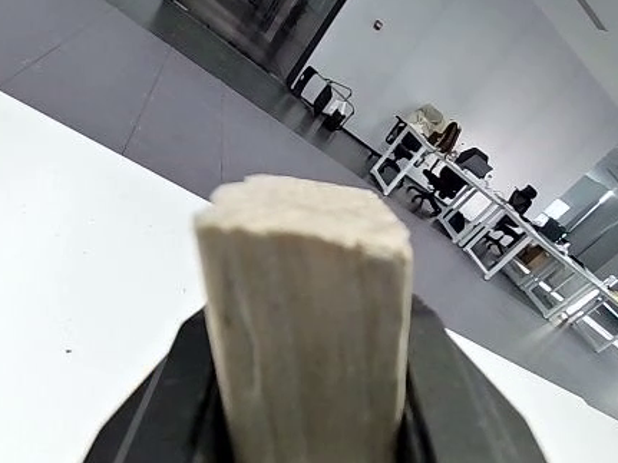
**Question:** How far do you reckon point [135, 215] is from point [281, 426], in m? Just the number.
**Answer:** 0.376

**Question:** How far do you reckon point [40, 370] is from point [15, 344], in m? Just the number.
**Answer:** 0.020

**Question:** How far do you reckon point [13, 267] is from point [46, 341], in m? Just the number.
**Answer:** 0.059

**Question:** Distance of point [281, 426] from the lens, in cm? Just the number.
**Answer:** 6.0

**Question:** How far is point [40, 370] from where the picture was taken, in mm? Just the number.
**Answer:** 239

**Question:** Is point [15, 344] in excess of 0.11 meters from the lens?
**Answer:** yes

